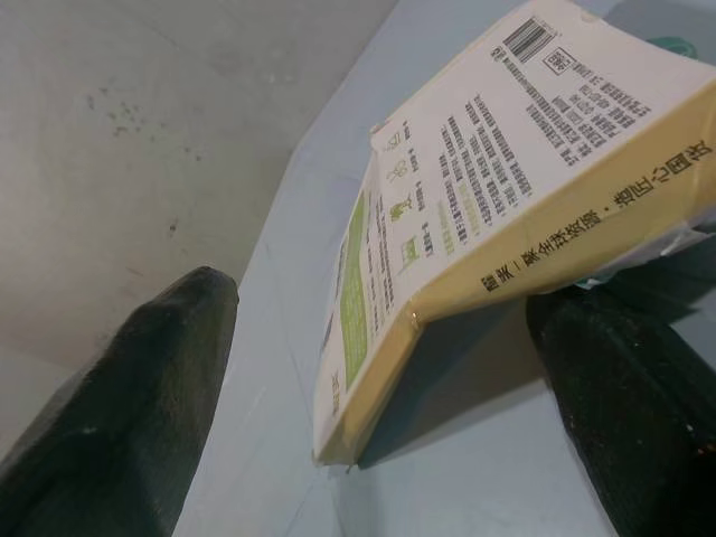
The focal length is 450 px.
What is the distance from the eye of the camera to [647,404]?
0.206ft

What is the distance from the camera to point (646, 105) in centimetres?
7.6

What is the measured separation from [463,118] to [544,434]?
88 mm

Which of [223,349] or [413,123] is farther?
[413,123]

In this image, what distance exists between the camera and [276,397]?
25.0 cm

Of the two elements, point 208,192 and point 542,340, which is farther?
point 208,192

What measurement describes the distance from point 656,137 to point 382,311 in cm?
6.8

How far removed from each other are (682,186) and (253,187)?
0.840m

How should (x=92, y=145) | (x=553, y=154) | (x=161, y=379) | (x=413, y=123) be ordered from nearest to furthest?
(x=161, y=379) < (x=553, y=154) < (x=413, y=123) < (x=92, y=145)

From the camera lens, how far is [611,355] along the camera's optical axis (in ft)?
0.228

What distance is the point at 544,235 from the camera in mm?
82

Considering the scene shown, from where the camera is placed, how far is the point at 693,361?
2.49 inches

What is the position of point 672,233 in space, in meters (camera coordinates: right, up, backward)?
(0.052, 0.005, -0.075)

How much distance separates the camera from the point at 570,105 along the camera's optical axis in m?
0.095

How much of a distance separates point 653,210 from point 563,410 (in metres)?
0.041

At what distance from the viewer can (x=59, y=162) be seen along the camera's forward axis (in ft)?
2.858

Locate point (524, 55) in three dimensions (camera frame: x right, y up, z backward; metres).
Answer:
(0.047, 0.059, -0.129)
